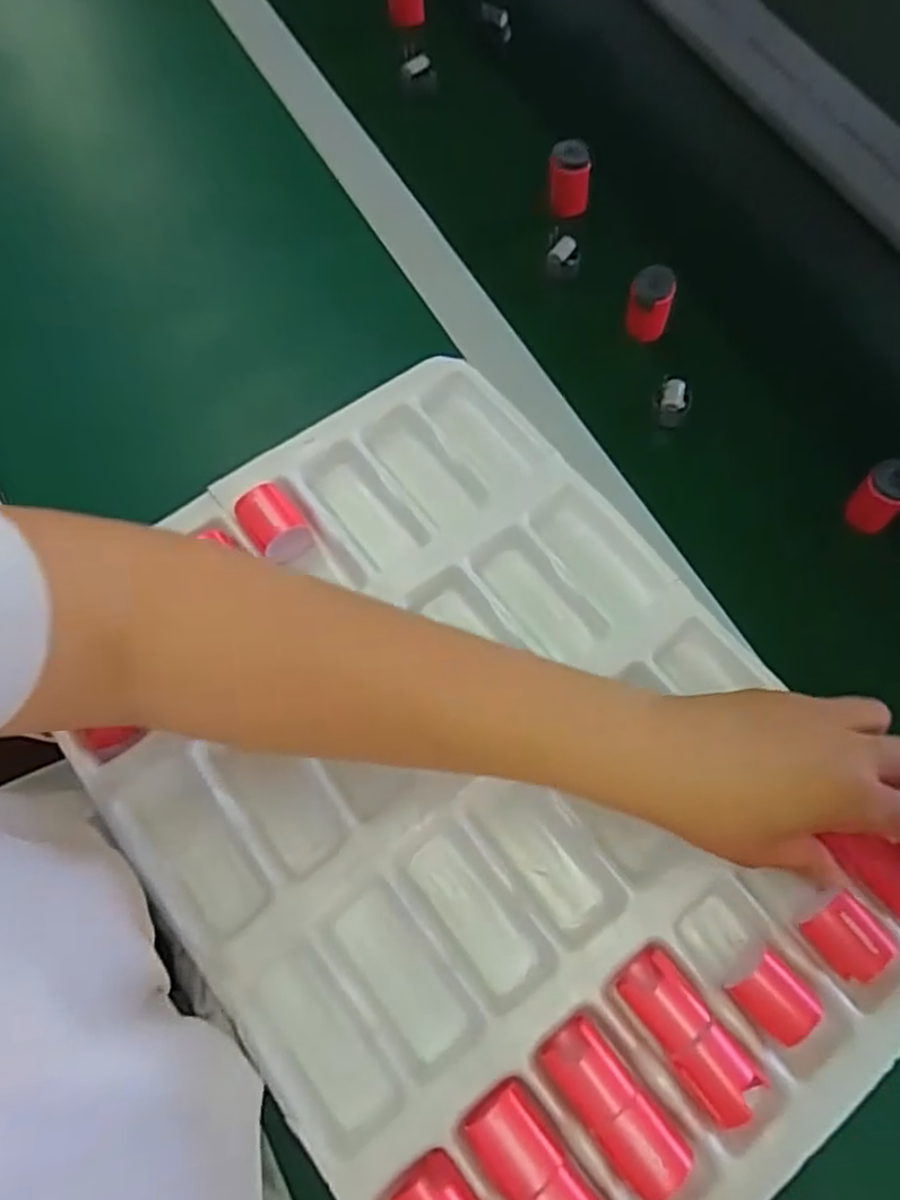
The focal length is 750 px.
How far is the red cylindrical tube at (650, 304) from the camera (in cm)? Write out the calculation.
Opposite edges: (659, 264), (638, 343)
True size ~ 5.7 cm
Size in pixels = sqrt((659 - 638)**2 + (343 - 264)**2) = 82 px
Depth = focal length * true size / size in pixels = 750 * 5.7 / 82 = 52.1 cm
